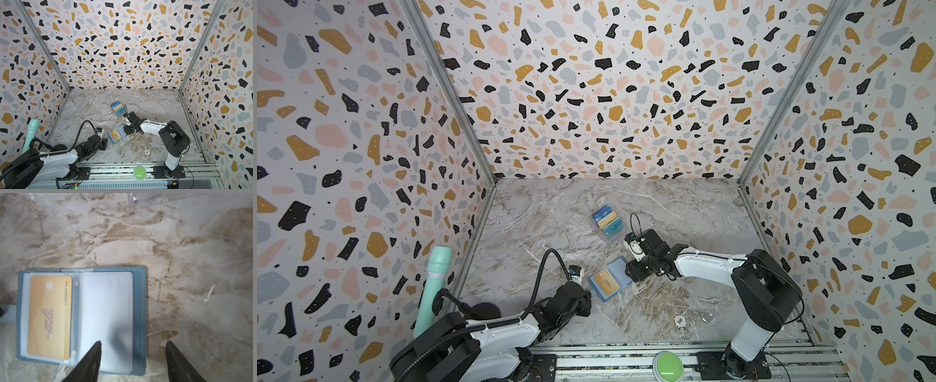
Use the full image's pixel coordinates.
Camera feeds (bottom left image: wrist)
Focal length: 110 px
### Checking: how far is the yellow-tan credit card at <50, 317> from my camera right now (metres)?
0.120 m

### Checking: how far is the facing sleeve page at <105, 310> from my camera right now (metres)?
0.112 m

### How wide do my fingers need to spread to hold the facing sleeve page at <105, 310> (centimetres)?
5.8 cm

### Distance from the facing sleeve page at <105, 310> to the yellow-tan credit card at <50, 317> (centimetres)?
6.6 cm

